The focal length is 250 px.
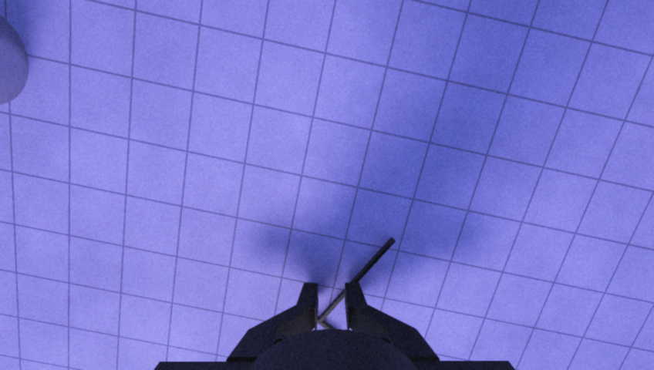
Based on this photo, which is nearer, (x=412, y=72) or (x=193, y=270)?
(x=412, y=72)

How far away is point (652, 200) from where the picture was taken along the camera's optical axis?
0.13 m

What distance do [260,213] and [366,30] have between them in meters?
0.11

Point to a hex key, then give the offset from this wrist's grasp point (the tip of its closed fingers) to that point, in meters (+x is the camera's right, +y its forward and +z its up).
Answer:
(354, 280), offset (0.013, 0.001, 0.007)

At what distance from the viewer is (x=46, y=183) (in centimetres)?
13.5

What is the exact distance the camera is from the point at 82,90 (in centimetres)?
12.5

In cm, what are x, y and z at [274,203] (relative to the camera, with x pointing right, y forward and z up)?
(-2.9, 13.5, -1.0)

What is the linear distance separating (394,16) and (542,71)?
7.8cm

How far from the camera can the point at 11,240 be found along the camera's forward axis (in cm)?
14.2

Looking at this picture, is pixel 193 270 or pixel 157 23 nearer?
pixel 157 23

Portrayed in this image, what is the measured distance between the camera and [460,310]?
0.15 m

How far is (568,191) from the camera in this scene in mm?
132

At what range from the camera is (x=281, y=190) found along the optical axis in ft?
0.44

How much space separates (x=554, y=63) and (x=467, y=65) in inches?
1.64

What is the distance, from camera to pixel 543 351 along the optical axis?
15.1 centimetres

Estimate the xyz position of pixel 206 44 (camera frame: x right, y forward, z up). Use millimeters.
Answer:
(-59, 120, 69)

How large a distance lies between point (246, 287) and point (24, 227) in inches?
5.13
